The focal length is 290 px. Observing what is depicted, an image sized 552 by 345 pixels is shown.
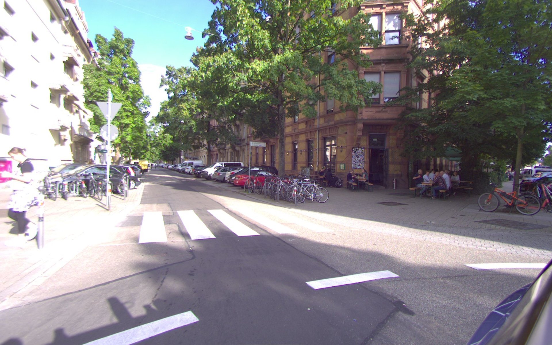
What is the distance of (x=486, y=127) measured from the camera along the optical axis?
14849mm

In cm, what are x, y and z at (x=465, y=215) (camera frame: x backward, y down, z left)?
(-915, 144, -618)

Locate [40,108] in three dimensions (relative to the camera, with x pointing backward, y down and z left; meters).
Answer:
(-21.20, -4.36, 17.18)

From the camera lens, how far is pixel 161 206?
10.3m

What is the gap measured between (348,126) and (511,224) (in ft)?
41.8

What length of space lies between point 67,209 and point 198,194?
20.5ft

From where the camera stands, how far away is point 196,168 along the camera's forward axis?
39.9 meters

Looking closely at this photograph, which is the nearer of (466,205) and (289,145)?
(466,205)

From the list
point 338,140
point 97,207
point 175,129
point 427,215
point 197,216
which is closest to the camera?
point 197,216

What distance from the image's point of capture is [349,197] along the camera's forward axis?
1399 cm

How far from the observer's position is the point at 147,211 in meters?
9.20

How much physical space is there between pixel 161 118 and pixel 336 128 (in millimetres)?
22694

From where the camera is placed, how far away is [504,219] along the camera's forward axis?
27.7 ft

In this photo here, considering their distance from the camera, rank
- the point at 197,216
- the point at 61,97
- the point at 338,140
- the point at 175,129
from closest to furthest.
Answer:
the point at 197,216 < the point at 338,140 < the point at 61,97 < the point at 175,129

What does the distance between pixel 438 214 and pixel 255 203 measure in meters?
6.57

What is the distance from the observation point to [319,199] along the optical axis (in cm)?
1326

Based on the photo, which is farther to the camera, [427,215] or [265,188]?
[265,188]

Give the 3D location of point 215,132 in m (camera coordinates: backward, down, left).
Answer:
(-36.53, -4.57, 7.24)

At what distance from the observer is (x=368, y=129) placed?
1928cm

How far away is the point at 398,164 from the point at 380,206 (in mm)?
9053

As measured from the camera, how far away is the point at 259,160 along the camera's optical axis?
3545cm

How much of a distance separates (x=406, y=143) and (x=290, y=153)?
41.1 feet
